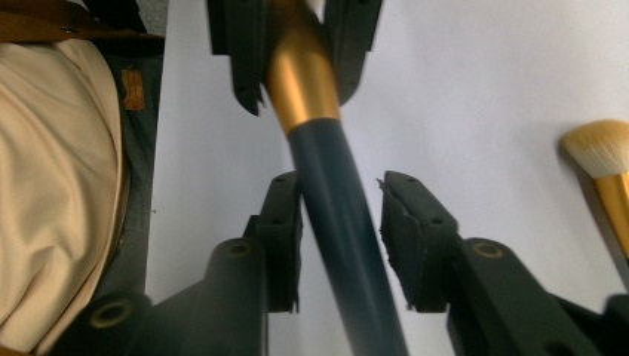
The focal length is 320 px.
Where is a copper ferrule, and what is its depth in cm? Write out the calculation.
Position in the image: (300, 83)
Opposite edges: (267, 69), (328, 56)
Apparent size = √((328 − 267)² + (69 − 56)²) = 62 px
Real size ≈ 1.9 cm
Distance from the camera = focal length × real size ÷ apparent size = 320 × 1.9 ÷ 62 = 9.8 cm
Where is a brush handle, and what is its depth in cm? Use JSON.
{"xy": [331, 187], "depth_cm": 9.0}
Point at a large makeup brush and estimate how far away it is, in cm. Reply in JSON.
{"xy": [595, 143], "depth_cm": 17.3}
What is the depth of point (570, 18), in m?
0.212
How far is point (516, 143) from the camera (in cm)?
19.4
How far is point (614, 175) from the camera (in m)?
0.171
